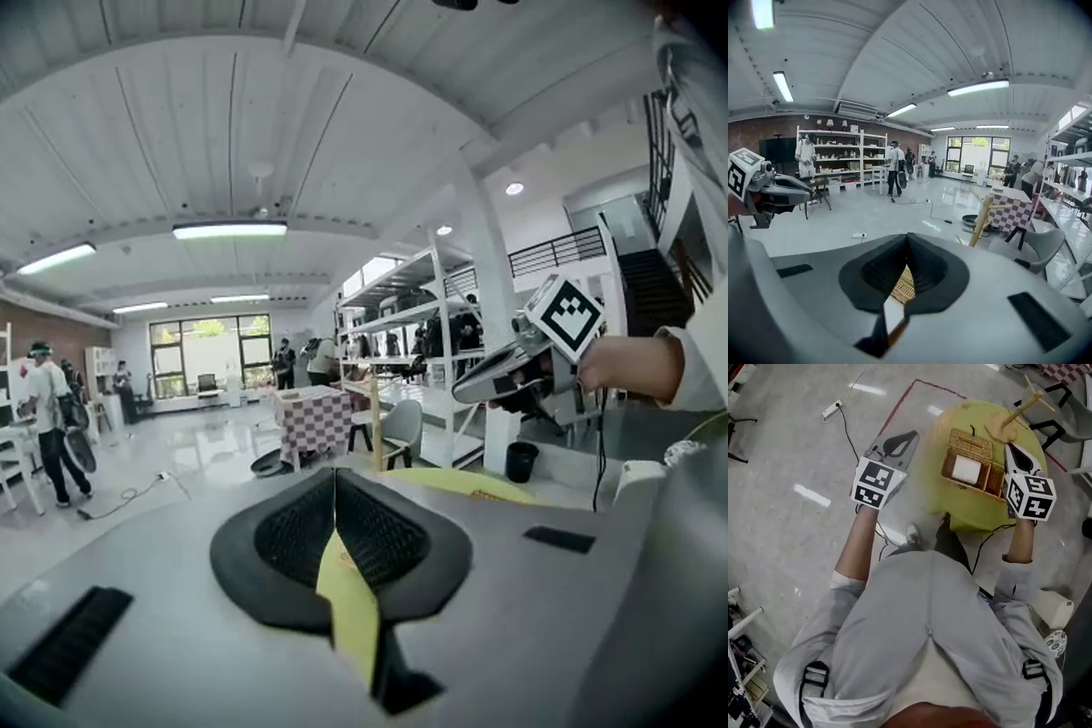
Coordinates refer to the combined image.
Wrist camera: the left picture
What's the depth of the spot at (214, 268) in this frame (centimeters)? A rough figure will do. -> roughly 299cm
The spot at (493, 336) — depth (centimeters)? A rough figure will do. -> roughly 163cm
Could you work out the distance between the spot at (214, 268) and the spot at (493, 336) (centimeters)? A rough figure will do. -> roughly 412cm
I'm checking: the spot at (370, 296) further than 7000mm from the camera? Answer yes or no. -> no
